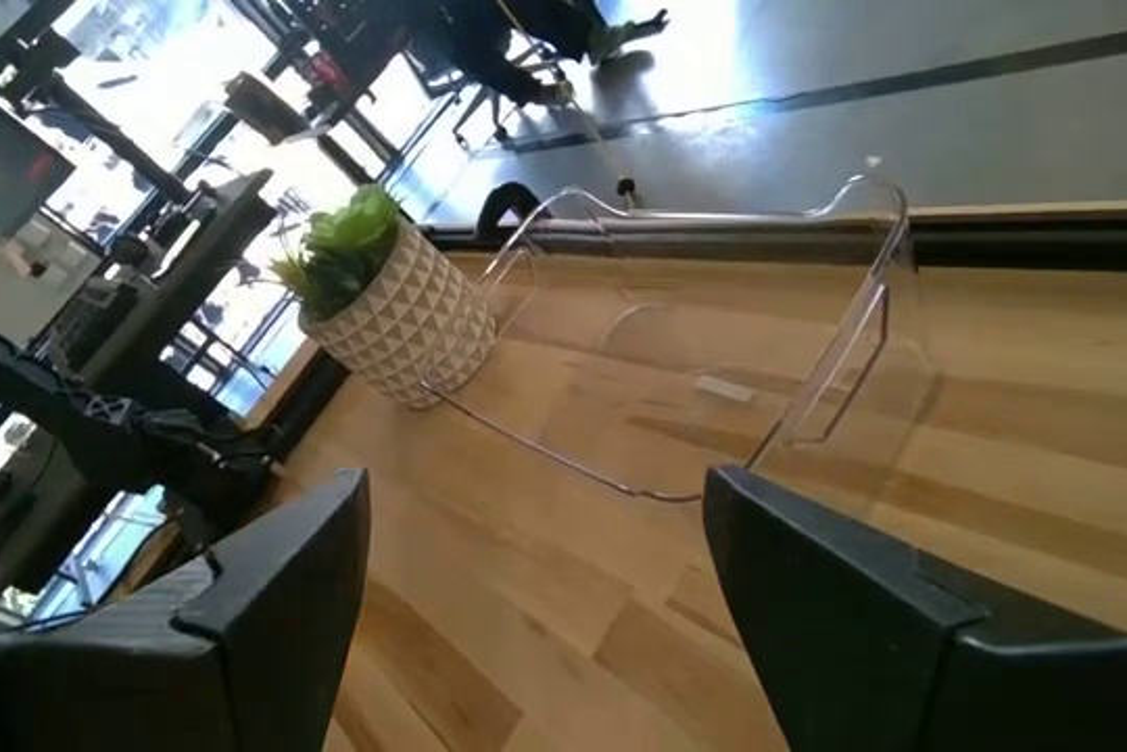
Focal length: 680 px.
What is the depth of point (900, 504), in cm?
30.3
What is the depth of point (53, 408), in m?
0.600
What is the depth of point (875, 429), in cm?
33.1
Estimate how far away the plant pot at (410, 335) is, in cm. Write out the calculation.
True span ≈ 12.4 cm
Edge pixels: (358, 373), (459, 271)
Apparent span = √((459 - 358)² + (373 - 271)²) = 144 px
Depth = focal length × true span / apparent span = 680 × 12.4 / 144 = 58.6 cm
